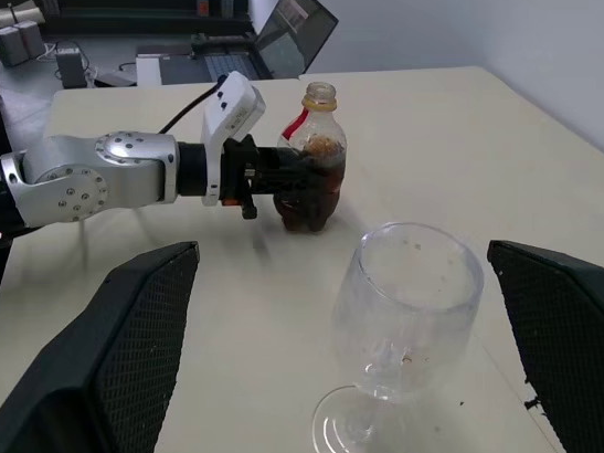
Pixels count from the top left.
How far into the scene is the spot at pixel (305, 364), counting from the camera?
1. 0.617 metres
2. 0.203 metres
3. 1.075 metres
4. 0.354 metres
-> 4
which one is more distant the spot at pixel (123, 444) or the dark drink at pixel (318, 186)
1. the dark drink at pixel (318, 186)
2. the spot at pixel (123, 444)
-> 1
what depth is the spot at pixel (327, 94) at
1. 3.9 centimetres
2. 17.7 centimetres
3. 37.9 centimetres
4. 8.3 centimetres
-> 3
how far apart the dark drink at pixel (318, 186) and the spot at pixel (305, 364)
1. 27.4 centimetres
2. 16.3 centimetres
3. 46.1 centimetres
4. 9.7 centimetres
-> 2
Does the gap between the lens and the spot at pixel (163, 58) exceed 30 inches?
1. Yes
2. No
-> 1
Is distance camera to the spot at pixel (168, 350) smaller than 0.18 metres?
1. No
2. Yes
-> 2
